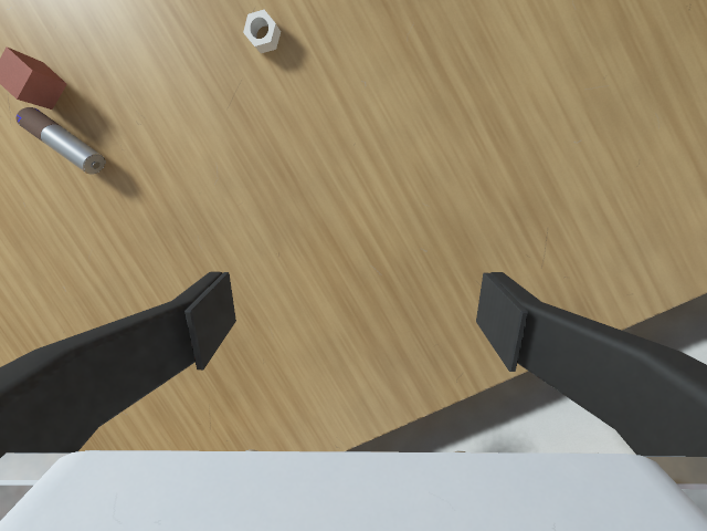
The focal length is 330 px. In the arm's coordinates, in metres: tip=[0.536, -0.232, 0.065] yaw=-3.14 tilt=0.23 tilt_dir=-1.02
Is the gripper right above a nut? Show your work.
Nut: pixel (255, 25)
Spot straight below the gripper: (368, 271)
Offset right in the picture ≈ -0.062 m
Offset up in the picture ≈ 0.135 m
Picture right, in the arm's axes = (cos(yaw), sin(yaw)) = (cos(-3.14), sin(-3.14)) = (-1.000, -0.002)
Picture up, in the arm's axes = (-sin(yaw), cos(yaw)) = (0.002, -1.000)
Move = offset right × picture right + offset up × picture up = -0.062 × (-1.000, -0.002) + 0.135 × (0.002, -1.000) = (0.062, -0.135) m
Target = tip + move = (0.536, -0.232) + (0.062, -0.135) = (0.598, -0.367) m
Distance to move = √(0.062² + (-0.135)²) = 0.149 m
Lined up (within 0.02 m)? 0.149 ≥ 0.02, so no
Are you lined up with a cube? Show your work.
Cube: pixel (30, 79)
Spot straight below the gripper: (368, 271)
Offset right in the picture ≈ -0.191 m
Offset up in the picture ≈ 0.109 m
Picture right, in the arm's axes = (cos(yaw), sin(yaw)) = (cos(-3.14), sin(-3.14)) = (-1.000, -0.002)
Picture up, in the arm's axes = (-sin(yaw), cos(yaw)) = (0.002, -1.000)
Move = offset right × picture right + offset up × picture up = -0.191 × (-1.000, -0.002) + 0.109 × (0.002, -1.000) = (0.191, -0.109) m
Target = tip + move = (0.536, -0.232) + (0.191, -0.109) = (0.727, -0.341) m
Distance to move = √(0.191² + (-0.109)²) = 0.220 m
Lined up (within 0.02 m)? 0.220 ≥ 0.02, so no
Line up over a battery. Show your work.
Battery: pixel (61, 139)
Spot straight below the gripper: (368, 271)
Offset right in the picture ≈ -0.182 m
Offset up in the picture ≈ 0.077 m
Picture right, in the arm's axes = (cos(yaw), sin(yaw)) = (cos(-3.14), sin(-3.14)) = (-1.000, -0.002)
Picture up, in the arm's axes = (-sin(yaw), cos(yaw)) = (0.002, -1.000)
Move = offset right × picture right + offset up × picture up = -0.182 × (-1.000, -0.002) + 0.077 × (0.002, -1.000) = (0.182, -0.077) m
Target = tip + move = (0.536, -0.232) + (0.182, -0.077) = (0.718, -0.309) m
Distance to move = √(0.182² + (-0.077)²) = 0.198 m
Lined up before moving (within 0.02 m)? 0.198 ≥ 0.02, so no
